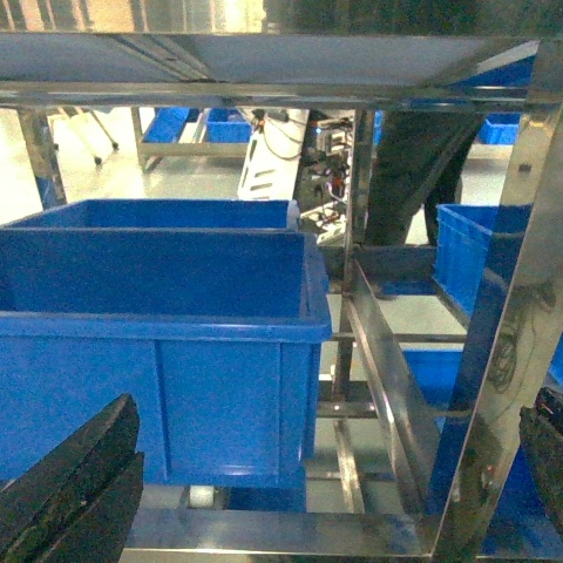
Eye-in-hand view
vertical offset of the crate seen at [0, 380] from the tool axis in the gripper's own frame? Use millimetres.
196 down
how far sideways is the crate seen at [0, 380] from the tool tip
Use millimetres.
256 to the left
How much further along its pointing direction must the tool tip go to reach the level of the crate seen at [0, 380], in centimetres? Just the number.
23.2
